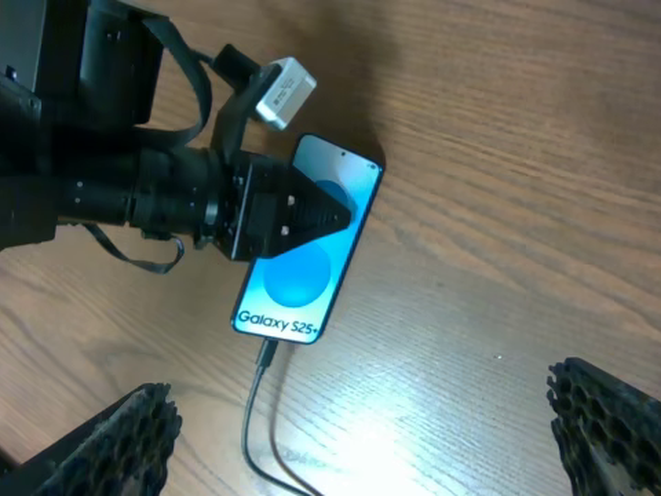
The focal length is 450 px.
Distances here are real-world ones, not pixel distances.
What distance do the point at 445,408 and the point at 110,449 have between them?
0.293m

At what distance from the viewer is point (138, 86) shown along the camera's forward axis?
235 millimetres

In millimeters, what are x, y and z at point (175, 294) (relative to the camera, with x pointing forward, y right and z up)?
(436, -149, -44)

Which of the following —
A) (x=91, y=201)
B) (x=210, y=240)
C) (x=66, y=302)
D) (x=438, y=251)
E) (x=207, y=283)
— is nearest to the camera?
(x=91, y=201)

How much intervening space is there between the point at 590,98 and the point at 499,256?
0.414 ft

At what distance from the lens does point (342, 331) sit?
365 millimetres

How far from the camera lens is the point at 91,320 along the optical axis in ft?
1.574

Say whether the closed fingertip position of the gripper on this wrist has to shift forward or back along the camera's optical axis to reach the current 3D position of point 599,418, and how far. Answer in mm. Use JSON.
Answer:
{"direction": "back", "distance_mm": 17}

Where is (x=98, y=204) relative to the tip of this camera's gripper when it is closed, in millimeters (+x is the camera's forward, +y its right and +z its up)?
(152, -129, 58)

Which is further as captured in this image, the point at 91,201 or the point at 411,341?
the point at 411,341

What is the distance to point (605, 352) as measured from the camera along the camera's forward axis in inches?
11.39

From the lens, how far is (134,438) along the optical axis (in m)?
0.083

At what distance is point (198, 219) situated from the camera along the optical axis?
0.274 metres

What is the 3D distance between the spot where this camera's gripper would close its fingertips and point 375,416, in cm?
27.5

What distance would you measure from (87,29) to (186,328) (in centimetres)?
28.2

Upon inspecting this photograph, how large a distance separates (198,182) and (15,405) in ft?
1.434

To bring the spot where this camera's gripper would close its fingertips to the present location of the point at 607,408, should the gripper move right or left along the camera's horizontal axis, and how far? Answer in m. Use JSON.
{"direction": "right", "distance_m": 0.045}

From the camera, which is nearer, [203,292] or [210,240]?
[210,240]

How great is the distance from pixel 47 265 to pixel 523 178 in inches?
19.85

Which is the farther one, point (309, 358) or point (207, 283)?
point (207, 283)

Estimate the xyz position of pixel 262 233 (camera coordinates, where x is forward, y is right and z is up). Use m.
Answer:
(0.278, -0.042, 0.009)

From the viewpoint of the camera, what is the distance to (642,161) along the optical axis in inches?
11.31

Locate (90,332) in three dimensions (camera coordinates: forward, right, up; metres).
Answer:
(0.480, -0.254, -0.090)

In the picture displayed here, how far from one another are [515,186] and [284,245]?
0.562 ft

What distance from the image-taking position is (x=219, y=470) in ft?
1.327

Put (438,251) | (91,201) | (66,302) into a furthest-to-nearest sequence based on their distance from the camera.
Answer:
(66,302), (438,251), (91,201)

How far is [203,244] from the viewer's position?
0.969ft
